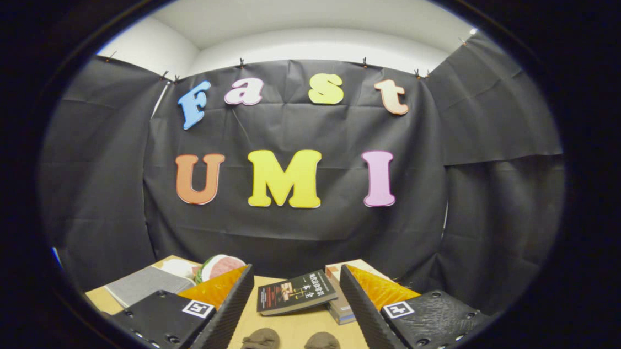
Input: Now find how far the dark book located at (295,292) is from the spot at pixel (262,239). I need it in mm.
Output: Best guess: 389 mm.
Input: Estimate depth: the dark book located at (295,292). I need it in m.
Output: 0.460 m from the camera.
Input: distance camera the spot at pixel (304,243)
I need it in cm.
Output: Its depth is about 78.8 cm.
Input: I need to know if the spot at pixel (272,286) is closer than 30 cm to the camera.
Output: no
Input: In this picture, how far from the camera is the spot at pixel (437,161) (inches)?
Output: 31.8 in or so.
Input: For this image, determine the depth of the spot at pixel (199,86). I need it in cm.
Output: Its depth is about 91.0 cm.
